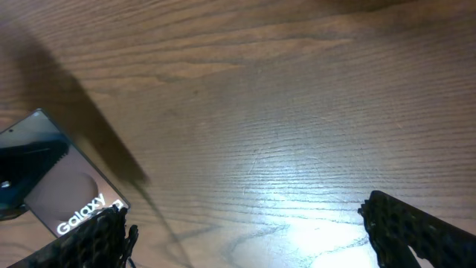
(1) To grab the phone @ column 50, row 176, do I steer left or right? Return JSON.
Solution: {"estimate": "left"}
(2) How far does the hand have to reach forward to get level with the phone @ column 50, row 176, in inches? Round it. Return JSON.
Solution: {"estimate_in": 6}
